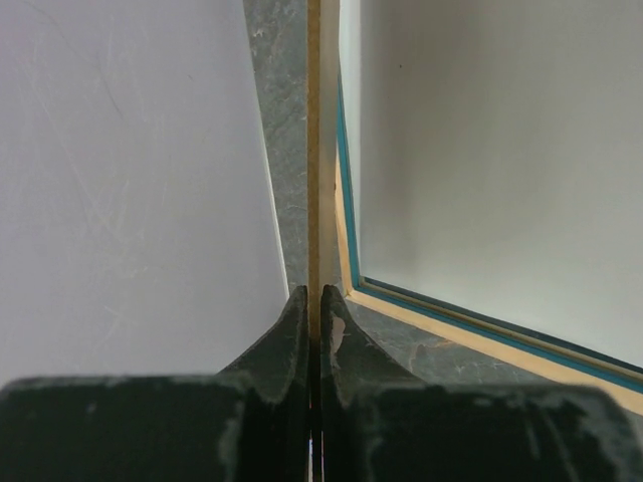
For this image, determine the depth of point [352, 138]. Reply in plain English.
In camera coordinates, point [352, 138] has a depth of 413 mm.

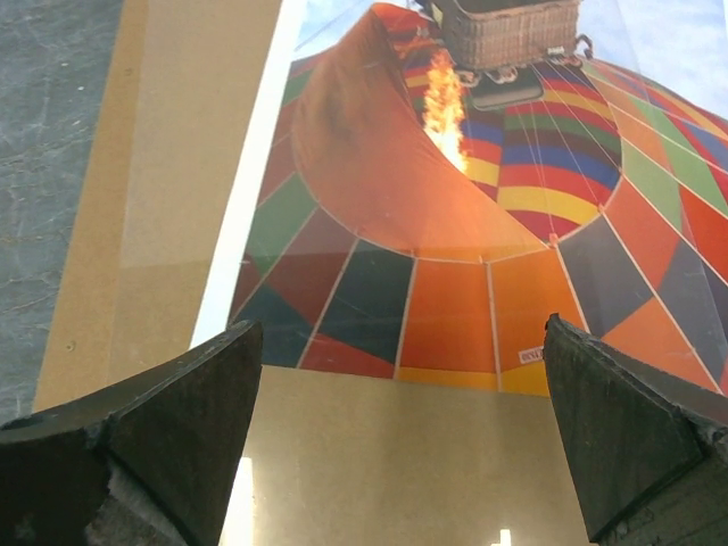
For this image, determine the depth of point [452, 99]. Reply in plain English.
In camera coordinates, point [452, 99] has a depth of 283 mm.

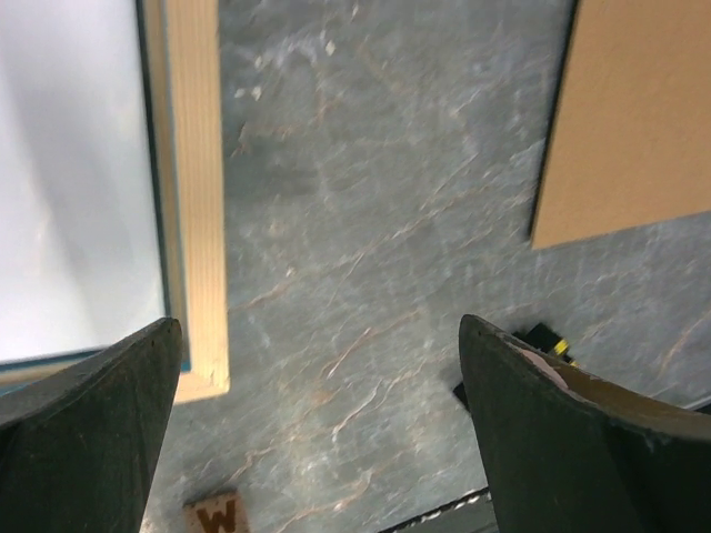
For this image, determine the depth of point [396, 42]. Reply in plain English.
In camera coordinates, point [396, 42] has a depth of 183 mm.

